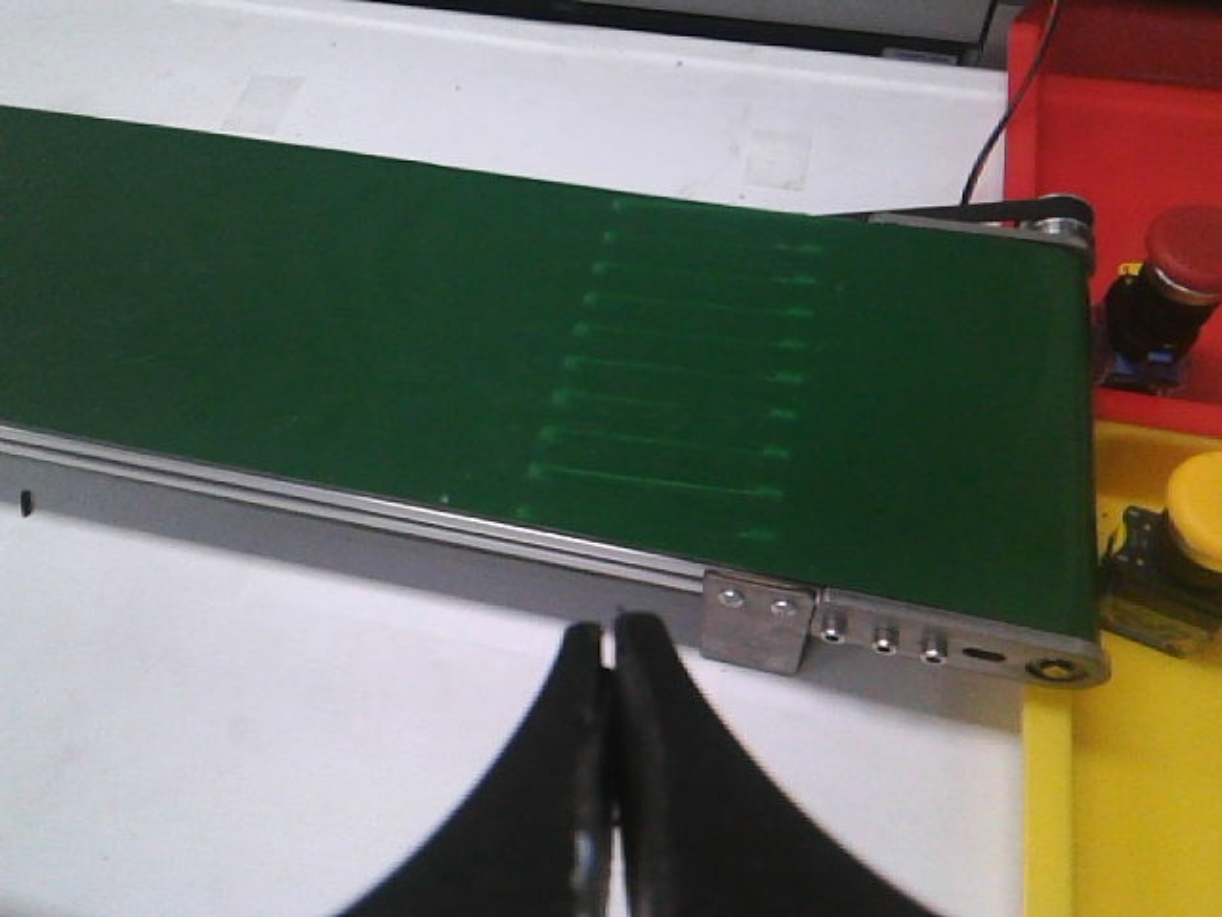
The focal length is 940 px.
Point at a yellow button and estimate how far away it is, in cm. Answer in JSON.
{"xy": [1194, 488], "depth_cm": 27.7}
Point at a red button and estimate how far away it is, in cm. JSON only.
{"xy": [1186, 234], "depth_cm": 32.6}
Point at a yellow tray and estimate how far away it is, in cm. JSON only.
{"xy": [1121, 753], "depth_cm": 31.1}
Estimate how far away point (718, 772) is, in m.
0.078
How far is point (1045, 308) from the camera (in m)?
0.321
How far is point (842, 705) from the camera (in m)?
0.327
